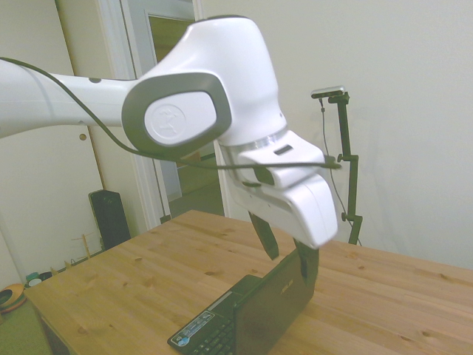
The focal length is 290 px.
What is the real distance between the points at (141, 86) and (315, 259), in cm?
28.8
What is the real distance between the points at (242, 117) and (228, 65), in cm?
5.3
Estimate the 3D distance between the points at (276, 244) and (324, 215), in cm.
17.6
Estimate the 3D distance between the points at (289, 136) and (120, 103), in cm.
22.6
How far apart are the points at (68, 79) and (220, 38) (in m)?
0.208
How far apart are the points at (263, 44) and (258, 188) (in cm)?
15.9
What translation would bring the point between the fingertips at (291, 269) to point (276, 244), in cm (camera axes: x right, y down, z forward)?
-1.8, -3.1, 3.0
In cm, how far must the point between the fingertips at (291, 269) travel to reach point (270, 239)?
5.5
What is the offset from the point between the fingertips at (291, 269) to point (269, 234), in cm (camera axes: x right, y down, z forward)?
-3.1, -4.8, 1.9
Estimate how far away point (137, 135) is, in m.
0.286
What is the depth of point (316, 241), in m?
0.301
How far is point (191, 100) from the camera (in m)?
0.275
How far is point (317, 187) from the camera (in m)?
0.299
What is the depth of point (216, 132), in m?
0.296
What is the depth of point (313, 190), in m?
0.296
